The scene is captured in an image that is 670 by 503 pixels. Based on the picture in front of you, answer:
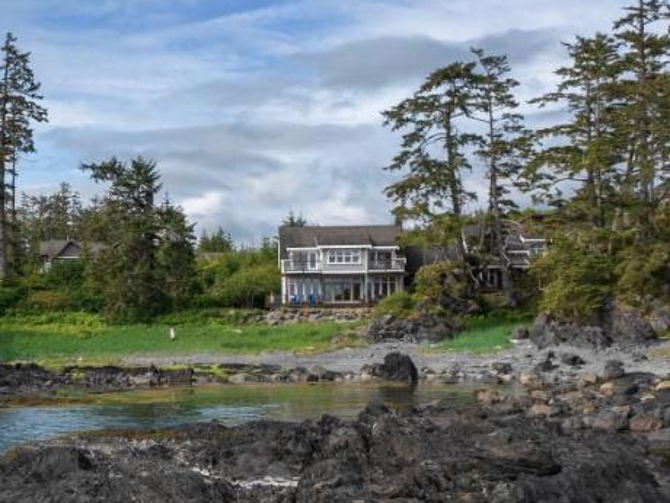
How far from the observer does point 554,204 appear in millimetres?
77113

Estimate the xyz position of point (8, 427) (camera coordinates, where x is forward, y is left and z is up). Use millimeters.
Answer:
(36718, 12493, -6770)

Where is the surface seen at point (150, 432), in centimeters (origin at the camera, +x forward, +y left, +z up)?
(3306, 621, -611)

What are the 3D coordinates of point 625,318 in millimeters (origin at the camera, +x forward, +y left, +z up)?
(65899, -17351, -4303)

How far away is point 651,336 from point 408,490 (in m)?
46.7

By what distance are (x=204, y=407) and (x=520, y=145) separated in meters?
43.4

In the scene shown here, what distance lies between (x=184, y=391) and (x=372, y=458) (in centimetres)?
2895

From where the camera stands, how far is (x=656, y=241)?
6807cm

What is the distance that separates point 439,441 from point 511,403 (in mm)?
16639

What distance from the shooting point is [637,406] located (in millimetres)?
36148

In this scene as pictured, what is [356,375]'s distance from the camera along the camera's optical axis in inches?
2230

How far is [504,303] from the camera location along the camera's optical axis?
80.2 m

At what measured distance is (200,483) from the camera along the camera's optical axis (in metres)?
20.6

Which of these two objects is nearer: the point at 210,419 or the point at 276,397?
the point at 210,419

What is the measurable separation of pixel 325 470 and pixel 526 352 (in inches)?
1710

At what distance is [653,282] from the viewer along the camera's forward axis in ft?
218

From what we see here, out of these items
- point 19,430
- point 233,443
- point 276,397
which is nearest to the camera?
point 233,443

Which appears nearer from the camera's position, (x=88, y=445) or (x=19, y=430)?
(x=88, y=445)

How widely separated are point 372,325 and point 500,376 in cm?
2105

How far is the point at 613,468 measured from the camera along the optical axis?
1703 centimetres

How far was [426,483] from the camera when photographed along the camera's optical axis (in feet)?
66.7

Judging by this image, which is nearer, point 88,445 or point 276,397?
point 88,445

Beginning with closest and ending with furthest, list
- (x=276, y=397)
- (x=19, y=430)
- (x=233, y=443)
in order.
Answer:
(x=233, y=443) → (x=19, y=430) → (x=276, y=397)
